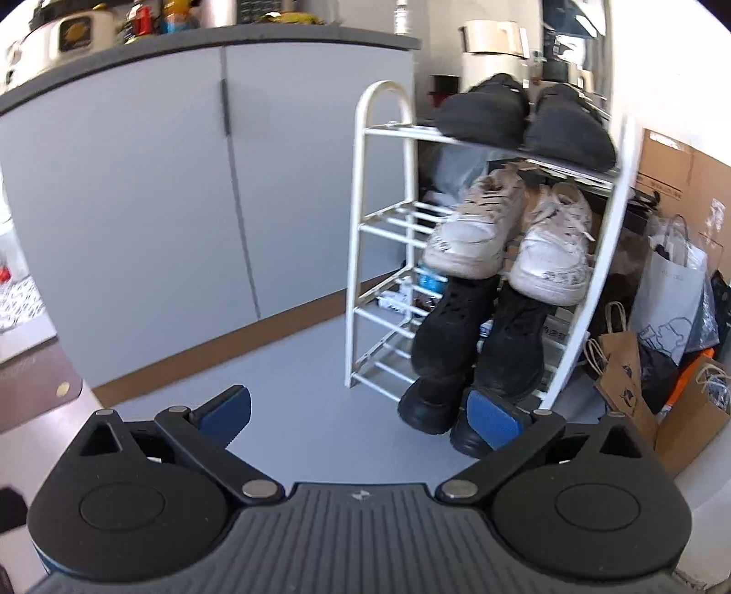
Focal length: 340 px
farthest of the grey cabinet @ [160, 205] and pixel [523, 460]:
The grey cabinet @ [160, 205]
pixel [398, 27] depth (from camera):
66.6 centimetres
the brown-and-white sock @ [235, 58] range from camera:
Can't see any brown-and-white sock
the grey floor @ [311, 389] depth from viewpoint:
79.1 centimetres
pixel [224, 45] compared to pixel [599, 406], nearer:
Pixel [224, 45]
